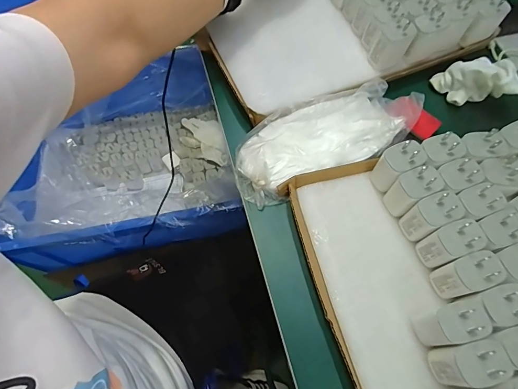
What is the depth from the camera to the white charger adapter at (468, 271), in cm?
28.7
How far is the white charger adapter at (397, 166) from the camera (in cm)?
33.6
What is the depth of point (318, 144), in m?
0.355
